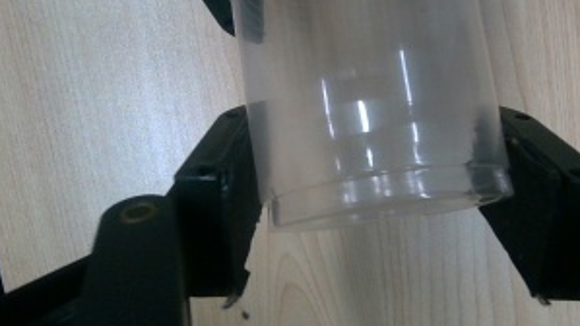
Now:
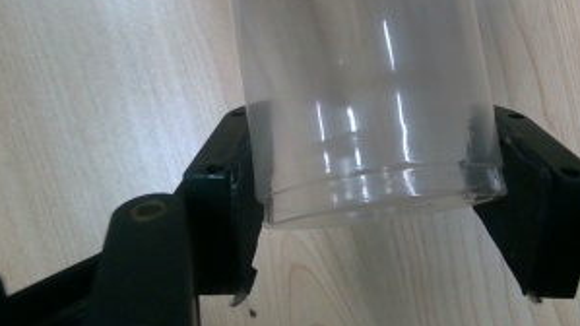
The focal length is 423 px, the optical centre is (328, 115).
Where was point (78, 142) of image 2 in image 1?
[100, 152]
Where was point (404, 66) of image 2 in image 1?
moved
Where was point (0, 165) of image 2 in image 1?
[24, 166]
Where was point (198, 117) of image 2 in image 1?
hidden
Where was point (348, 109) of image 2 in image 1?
moved
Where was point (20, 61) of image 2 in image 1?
[53, 70]
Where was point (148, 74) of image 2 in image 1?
[173, 96]
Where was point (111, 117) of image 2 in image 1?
[133, 132]
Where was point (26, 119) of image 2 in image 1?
[52, 125]
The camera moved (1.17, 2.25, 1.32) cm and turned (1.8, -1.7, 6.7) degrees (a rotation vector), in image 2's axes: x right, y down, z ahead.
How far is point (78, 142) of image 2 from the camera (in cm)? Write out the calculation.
Same point in image 1: (100, 152)
Lens distortion: small
Without the rotation = (100, 152) rotated by (-1.8, 1.7, -6.7) degrees = (122, 190)
Disparity in y = 190 - 142 = 48 px
Pixels from centre = 190 - 115 = 75 px
Depth = (focal length * move down - pixels from centre * move ahead) / disparity = (423 * 2.25 - 75 * 1.32) / 48 = (951.75 - 99) / 48 = 852.75 / 48 = 17.8 cm
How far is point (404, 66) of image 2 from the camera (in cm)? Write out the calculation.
Same point in image 1: it moved, so can't triangulate
Depth ≈ 7.6 cm
